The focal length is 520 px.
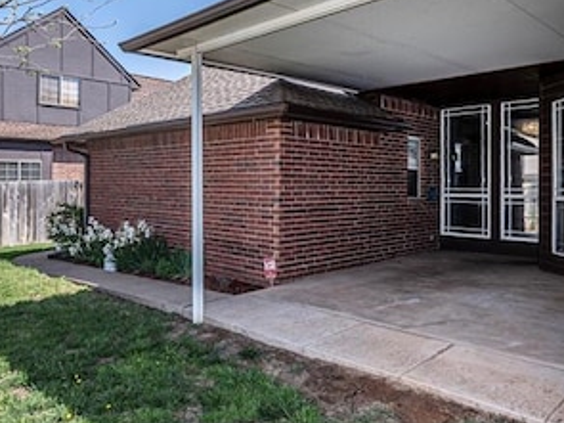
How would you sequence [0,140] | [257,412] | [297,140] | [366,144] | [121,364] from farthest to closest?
[0,140], [366,144], [297,140], [121,364], [257,412]

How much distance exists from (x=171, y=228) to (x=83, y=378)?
4965 millimetres

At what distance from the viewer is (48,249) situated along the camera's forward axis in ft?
38.8

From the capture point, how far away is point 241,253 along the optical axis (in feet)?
24.6

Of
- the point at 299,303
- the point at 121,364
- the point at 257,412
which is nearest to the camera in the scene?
the point at 257,412

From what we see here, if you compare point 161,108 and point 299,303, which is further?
point 161,108

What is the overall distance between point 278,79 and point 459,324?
184 inches

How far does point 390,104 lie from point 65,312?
652cm

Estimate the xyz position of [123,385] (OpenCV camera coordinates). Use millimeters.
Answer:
(-1223, 1308, 3912)

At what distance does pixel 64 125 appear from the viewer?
57.8ft

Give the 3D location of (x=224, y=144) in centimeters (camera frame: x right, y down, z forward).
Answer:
(-90, -102, 768)

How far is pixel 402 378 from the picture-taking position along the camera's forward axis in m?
3.98

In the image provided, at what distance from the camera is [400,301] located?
616cm

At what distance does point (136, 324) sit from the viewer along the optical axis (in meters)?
5.47

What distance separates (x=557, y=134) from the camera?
8000 mm

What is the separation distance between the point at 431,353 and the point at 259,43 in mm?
3545

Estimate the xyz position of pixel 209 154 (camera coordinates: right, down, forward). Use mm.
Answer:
(-1164, -907, 7914)

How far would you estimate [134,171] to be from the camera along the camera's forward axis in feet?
31.6

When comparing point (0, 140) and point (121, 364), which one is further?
point (0, 140)

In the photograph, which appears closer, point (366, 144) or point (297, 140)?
point (297, 140)

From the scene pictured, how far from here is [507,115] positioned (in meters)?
9.85

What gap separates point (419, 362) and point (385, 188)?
5080 mm

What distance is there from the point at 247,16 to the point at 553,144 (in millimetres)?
5582
